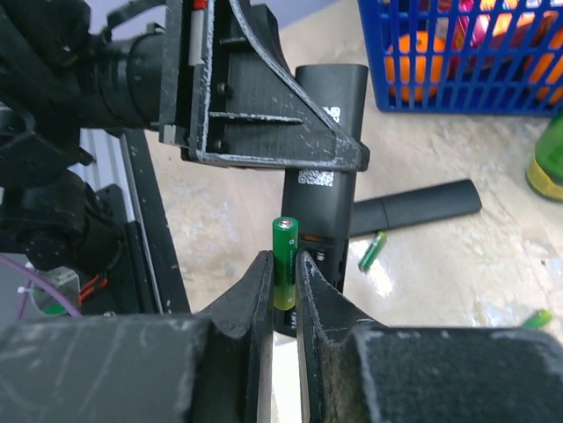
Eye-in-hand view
Query: The surface at (350, 73) from the long black strip at (418, 207), distance?
Result: Around 21.9cm
Query: How far back from the lens is the surface at (350, 73)?
Result: Around 17.4cm
Query: What is the true 3D distance from the remote at (320, 208) to the surface at (98, 65)?
Result: Around 15.7cm
Query: Of the long black strip at (418, 207) and the surface at (98, 65), which one is farther from the camera?
Result: The long black strip at (418, 207)
Query: Is the remote at (320, 208) out past 40cm from the camera? (Y/N)
Result: N
Query: Camera-to-surface at (192, 124) range?
Result: Around 17.7cm
Query: Tell me which of the surface at (40, 279) and the surface at (227, 82) sits nearer to the lens.
Result: The surface at (227, 82)
